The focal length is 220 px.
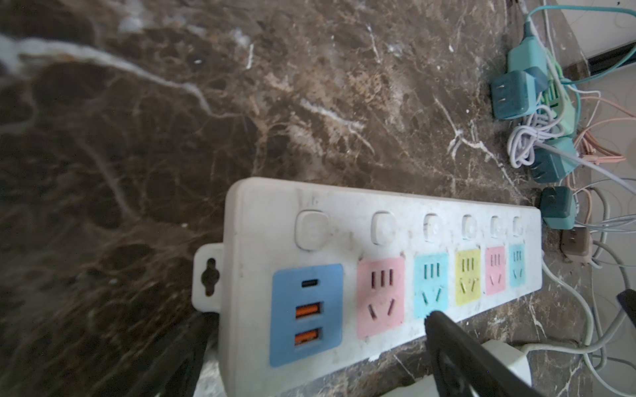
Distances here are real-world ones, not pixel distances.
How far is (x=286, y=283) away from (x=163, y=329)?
0.055 m

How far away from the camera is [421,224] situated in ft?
0.425

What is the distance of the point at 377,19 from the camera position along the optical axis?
6.29 inches

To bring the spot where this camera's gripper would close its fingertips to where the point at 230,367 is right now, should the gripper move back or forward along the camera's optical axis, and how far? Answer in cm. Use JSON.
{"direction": "back", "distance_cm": 1.8}

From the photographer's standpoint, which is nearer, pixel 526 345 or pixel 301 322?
pixel 301 322

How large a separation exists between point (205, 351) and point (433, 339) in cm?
9.7

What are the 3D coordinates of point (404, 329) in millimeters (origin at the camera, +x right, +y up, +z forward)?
(47, -65, 117)

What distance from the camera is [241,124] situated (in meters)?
0.109

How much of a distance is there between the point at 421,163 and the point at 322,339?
0.480ft

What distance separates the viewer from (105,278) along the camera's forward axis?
3.26 inches

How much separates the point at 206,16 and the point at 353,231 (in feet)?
0.379

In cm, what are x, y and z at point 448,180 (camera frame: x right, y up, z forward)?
(11.9, 1.5, 19.9)

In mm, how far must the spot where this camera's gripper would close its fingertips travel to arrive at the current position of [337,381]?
67

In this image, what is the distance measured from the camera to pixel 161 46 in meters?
0.094

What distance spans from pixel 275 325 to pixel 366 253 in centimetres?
5.0

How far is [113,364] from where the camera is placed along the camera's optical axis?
0.273ft

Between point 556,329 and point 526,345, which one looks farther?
point 556,329

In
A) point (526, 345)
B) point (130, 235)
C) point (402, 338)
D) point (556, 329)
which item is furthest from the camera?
point (556, 329)

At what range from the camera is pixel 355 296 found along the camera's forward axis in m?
0.102

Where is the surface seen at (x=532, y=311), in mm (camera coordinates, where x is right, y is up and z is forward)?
(285, -139, 291)

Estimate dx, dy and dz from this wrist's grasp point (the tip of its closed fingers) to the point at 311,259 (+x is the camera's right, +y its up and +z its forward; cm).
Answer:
(-0.1, 2.7, -0.2)

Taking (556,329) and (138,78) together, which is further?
(556,329)

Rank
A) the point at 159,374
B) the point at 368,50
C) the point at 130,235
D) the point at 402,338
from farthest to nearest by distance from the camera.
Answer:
the point at 368,50 → the point at 402,338 → the point at 130,235 → the point at 159,374

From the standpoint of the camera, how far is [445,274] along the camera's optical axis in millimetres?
139

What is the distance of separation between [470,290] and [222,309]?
0.159 meters

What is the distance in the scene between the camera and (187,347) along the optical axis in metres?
0.081

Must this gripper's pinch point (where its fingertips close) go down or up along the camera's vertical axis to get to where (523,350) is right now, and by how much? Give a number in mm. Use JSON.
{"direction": "down", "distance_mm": 122}
